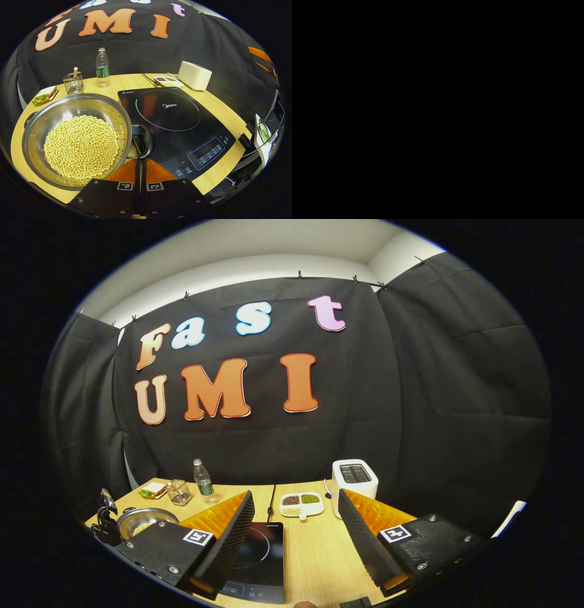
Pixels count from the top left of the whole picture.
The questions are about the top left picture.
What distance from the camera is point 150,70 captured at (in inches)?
29.05

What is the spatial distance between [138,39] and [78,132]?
29.30 inches

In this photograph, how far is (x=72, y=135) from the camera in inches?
7.33

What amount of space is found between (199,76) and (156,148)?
47.7 cm

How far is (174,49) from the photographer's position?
60.0 cm

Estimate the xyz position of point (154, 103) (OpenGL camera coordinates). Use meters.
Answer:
(0.023, 0.018, -0.268)

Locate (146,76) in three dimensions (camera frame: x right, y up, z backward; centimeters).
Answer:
(0.2, 25.4, -62.5)

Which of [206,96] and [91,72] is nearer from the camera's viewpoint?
[206,96]

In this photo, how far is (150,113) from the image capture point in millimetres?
235

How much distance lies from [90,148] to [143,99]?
203mm

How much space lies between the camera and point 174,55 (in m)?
0.634

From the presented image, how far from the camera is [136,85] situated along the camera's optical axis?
1.655ft

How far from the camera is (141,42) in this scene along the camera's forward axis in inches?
22.02

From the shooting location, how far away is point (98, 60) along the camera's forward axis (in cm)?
34.7

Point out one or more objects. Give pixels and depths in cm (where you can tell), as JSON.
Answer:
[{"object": "sandwich", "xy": [45, 95]}, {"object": "wire holder", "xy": [73, 83]}, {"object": "black induction cooktop", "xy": [174, 121], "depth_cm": 21.9}, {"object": "steel pot", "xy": [35, 133]}, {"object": "water bottle", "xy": [102, 68]}, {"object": "white toaster", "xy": [194, 75], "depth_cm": 45.9}]

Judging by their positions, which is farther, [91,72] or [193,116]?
[91,72]

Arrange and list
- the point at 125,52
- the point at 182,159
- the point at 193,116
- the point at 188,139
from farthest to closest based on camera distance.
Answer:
the point at 125,52 → the point at 193,116 → the point at 188,139 → the point at 182,159

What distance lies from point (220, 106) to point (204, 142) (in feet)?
1.209
